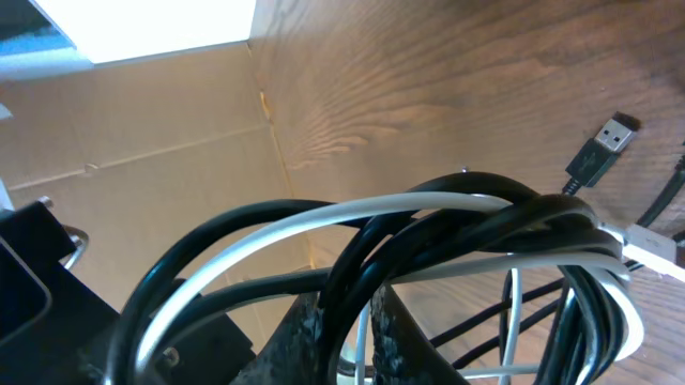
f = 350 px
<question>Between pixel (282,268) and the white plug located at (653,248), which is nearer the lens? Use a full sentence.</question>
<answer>Checking the white plug located at (653,248) against pixel (282,268), the one with less depth is the white plug located at (653,248).</answer>
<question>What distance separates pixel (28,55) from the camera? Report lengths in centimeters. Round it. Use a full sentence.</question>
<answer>The camera sees pixel (28,55) at a depth of 72 centimeters.</answer>
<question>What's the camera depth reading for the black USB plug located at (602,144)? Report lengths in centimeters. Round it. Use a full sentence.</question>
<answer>In camera coordinates, the black USB plug located at (602,144) has a depth of 17 centimeters.</answer>
